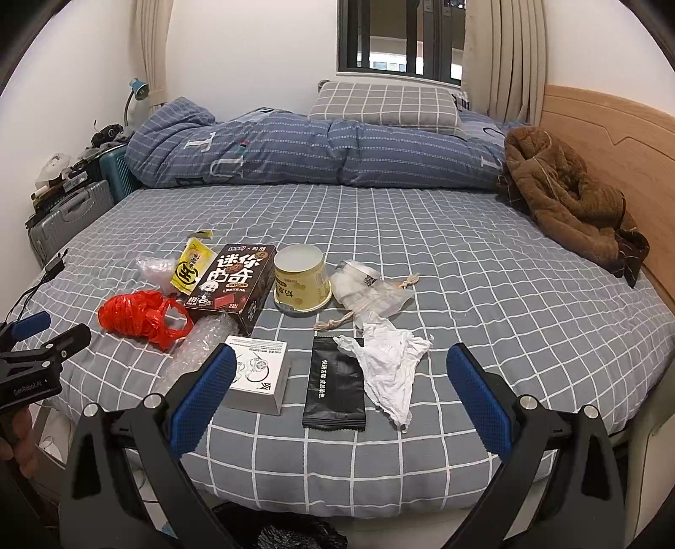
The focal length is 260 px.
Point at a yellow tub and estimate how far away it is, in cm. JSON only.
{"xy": [302, 275], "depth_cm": 31.8}
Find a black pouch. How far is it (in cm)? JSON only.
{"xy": [336, 389], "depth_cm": 24.8}
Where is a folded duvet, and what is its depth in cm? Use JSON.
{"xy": [295, 156], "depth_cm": 77.5}
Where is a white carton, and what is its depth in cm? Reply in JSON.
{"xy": [257, 374], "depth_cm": 22.1}
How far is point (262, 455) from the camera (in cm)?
19.1
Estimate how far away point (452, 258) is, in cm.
46.7
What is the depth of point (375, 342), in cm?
29.0
